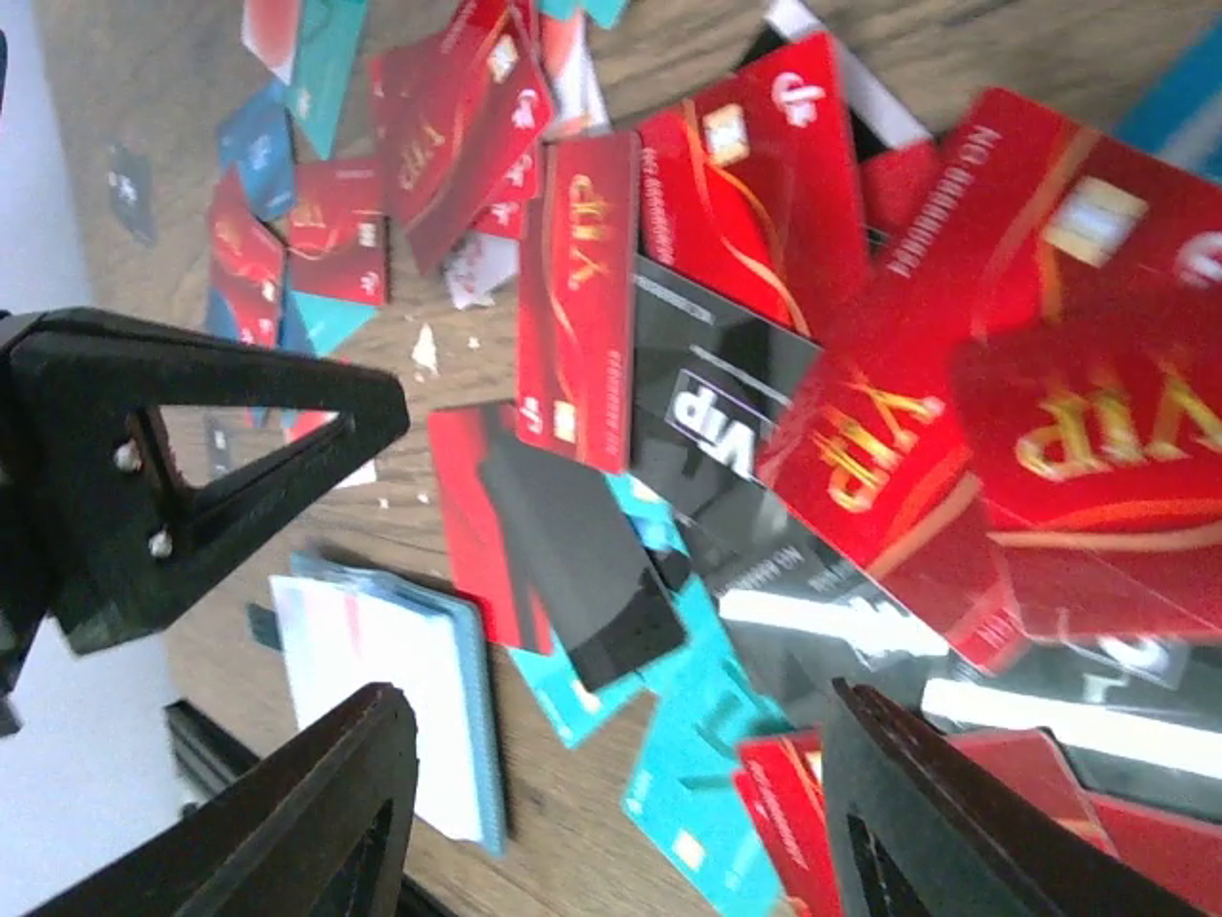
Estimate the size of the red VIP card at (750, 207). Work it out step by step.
True size ≈ 5.2 cm
Opposite edges: (730, 76), (768, 318)
Size in pixels = √((768 - 730)² + (318 - 76)²) = 245 px
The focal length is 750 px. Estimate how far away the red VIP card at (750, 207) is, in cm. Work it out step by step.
Distance from the camera = focal length · true size / size in pixels = 750 · 5.2 / 245 = 15.9 cm
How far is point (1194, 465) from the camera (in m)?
0.11
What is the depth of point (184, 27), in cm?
37.8
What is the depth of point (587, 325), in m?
0.20
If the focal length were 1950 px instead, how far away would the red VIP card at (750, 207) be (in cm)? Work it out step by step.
Distance from the camera = focal length · true size / size in pixels = 1950 · 5.2 / 245 = 41.4 cm
